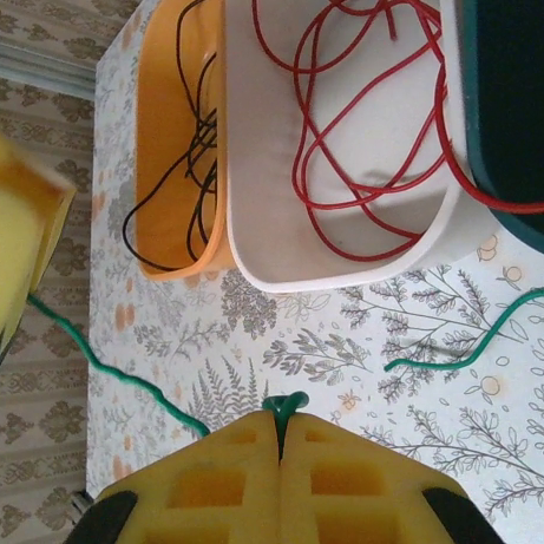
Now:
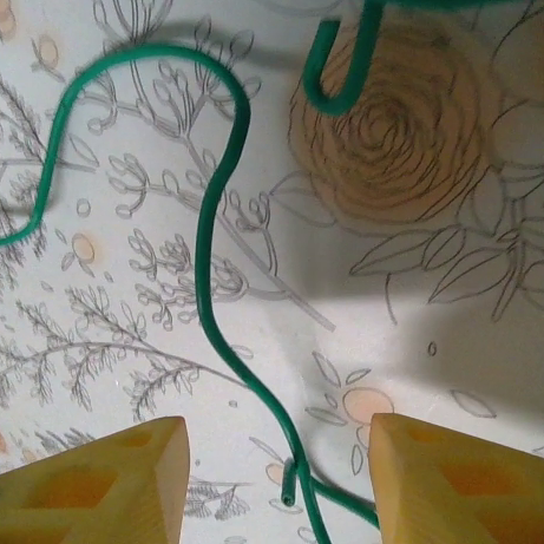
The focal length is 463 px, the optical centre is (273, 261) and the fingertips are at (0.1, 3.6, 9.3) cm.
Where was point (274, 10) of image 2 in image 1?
out of view
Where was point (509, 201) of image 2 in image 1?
out of view
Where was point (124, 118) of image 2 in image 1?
out of view
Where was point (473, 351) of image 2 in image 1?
out of view
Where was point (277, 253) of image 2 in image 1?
out of view
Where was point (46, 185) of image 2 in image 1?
[485, 343]
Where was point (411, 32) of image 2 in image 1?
out of view
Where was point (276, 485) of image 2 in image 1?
out of view
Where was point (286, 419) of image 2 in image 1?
out of view
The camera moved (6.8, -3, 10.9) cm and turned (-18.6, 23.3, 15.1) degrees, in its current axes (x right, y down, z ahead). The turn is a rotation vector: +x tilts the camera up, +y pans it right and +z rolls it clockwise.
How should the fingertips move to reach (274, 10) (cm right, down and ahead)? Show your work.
Same point in image 1: out of view, so can't triangulate
Depth by eye: about 8.8 cm
Right of the camera = (x - centre x) * depth / focal length = (274 - 273) * 8.8 / 463 = 0.0 cm
Down from the camera = (y - centre y) * depth / focal length = (10 - 261) * 8.8 / 463 = -4.8 cm
Offset = (right, down, depth) - fingertips = (0.0, -4.8, 8.8) - (0.1, 3.6, 9.3) = (-0.1, -8.4, -0.5) cm
If I closed now, would that point be between the fingertips? no
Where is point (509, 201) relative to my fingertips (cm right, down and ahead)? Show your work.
Same point in image 1: out of view, so can't triangulate
Depth by eye: about 8.1 cm
Right of the camera = (x - centre x) * depth / focal length = (509 - 273) * 8.1 / 463 = 4.1 cm
Down from the camera = (y - centre y) * depth / focal length = (201 - 261) * 8.1 / 463 = -1.0 cm
Offset = (right, down, depth) - fingertips = (4.1, -1.0, 8.1) - (0.1, 3.6, 9.3) = (4.0, -4.6, -1.2) cm
If I closed now, would that point be between the fingertips? no
